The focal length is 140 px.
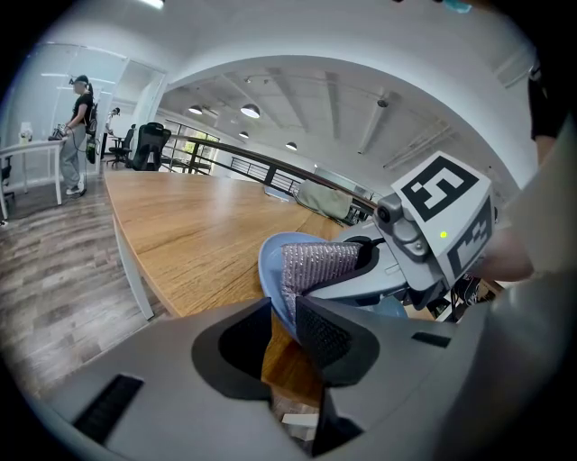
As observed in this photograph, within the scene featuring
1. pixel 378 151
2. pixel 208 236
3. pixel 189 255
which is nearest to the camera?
pixel 189 255

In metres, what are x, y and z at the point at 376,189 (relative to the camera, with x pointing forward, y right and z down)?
(5.017, 3.839, -1.746)

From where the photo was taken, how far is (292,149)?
545.5 cm

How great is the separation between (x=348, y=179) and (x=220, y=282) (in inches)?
244.16

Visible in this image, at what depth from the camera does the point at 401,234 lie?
94 millimetres

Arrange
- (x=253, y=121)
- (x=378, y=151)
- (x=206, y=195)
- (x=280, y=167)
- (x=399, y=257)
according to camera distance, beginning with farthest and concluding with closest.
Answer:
(x=253, y=121) → (x=378, y=151) → (x=280, y=167) → (x=206, y=195) → (x=399, y=257)

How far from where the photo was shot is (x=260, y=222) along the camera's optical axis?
0.34m

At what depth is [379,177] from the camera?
480.5 cm

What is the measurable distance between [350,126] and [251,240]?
17.623ft

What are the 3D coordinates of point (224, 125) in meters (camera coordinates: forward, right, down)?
(4.870, -2.730, -4.710)

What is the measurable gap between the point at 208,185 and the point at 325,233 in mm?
467

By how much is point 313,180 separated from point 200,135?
708.5 centimetres

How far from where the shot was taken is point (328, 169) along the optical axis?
536.6 cm

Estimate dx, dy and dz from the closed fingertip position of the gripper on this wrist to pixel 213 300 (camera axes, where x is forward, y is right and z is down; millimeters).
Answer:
(7, -80, 16)

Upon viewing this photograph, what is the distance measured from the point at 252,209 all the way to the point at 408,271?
0.39 meters

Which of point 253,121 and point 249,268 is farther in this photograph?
point 253,121

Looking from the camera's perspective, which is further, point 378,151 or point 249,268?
point 378,151

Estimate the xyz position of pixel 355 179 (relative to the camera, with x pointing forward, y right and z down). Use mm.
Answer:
(5145, 2928, -2147)

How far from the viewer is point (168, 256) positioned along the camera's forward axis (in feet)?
0.43

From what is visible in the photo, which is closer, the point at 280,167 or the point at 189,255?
the point at 189,255

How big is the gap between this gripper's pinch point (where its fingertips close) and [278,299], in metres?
0.04

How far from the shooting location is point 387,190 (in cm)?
486.4

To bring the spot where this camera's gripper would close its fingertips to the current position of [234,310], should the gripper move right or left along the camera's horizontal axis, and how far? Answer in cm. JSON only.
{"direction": "left", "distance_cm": 3.7}

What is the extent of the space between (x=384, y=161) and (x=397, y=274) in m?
6.57

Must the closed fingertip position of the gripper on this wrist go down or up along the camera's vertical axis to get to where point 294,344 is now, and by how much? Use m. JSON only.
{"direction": "down", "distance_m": 0.058}

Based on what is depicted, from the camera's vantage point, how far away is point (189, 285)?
117mm

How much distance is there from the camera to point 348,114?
124.28 inches
